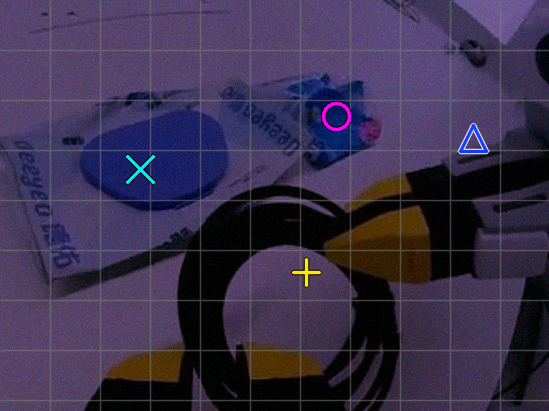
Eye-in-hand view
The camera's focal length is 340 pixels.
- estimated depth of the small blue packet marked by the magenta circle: 34 cm
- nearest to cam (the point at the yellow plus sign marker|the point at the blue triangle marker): the point at the yellow plus sign marker
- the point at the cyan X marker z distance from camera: 20 cm
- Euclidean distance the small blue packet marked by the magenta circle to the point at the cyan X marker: 22 cm
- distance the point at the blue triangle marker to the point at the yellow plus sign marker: 54 cm
